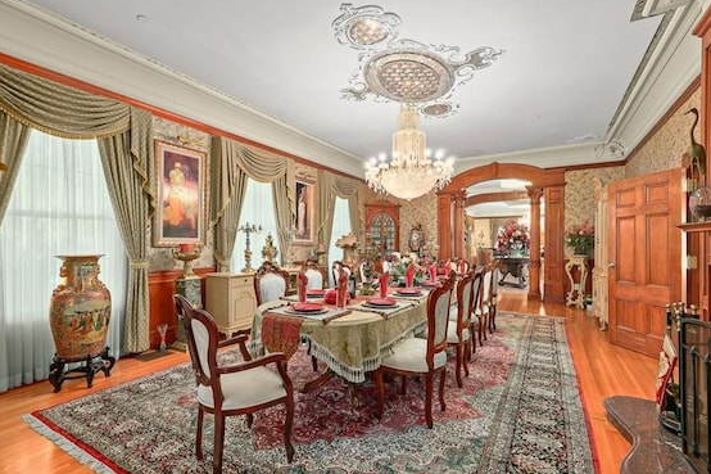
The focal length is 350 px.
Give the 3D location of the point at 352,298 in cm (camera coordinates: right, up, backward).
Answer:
(-3, -58, -327)

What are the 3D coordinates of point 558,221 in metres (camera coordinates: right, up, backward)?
(4.34, 0.32, -7.45)

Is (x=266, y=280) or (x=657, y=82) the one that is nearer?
(x=266, y=280)

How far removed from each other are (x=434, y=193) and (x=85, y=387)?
7577 mm

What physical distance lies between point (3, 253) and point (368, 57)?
389 cm

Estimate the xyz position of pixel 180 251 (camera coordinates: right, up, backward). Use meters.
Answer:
(-2.19, -0.18, -4.38)

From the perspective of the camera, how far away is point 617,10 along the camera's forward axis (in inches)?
118

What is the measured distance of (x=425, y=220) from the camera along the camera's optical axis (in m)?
9.00

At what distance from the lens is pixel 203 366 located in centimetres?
204

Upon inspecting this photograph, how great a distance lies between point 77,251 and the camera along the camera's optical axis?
12.0 ft

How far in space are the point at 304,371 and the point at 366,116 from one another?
12.6ft

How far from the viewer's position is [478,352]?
4.18 meters

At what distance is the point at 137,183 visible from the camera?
13.4 ft

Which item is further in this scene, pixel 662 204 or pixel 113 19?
pixel 662 204

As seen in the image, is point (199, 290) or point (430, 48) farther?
point (199, 290)

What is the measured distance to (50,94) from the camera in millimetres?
3327

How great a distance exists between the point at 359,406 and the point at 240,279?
8.82 ft

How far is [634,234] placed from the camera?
432cm

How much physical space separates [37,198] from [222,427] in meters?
3.05

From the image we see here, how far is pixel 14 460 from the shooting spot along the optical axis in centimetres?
215

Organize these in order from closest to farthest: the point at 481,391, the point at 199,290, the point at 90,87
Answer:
1. the point at 481,391
2. the point at 90,87
3. the point at 199,290

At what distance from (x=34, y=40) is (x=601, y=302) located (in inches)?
303

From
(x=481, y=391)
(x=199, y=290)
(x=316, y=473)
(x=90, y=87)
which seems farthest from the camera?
(x=199, y=290)
